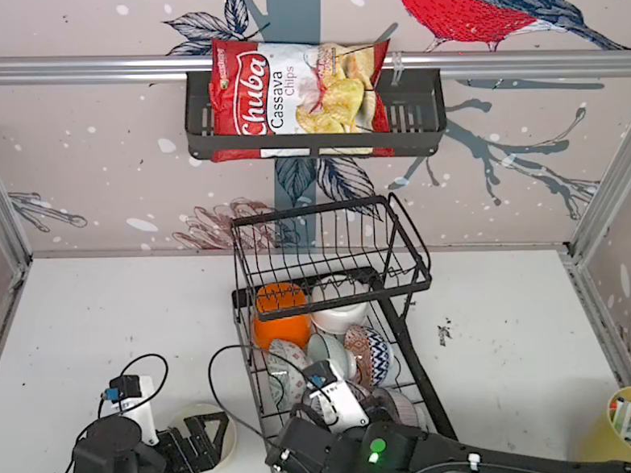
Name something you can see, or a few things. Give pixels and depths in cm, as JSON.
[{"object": "orange plastic bowl", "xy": [281, 311], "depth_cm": 81.7}]
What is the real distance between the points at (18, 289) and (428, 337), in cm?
84.2
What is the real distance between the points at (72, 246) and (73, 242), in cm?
0.8
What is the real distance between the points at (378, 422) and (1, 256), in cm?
90.0
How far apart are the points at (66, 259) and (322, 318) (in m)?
0.580
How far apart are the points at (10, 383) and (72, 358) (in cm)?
11.2
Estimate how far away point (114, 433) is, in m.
0.617
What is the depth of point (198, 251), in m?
1.263
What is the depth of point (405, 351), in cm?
102.9
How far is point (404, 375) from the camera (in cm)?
101.0
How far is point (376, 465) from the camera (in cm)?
55.7
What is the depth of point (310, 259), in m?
0.950
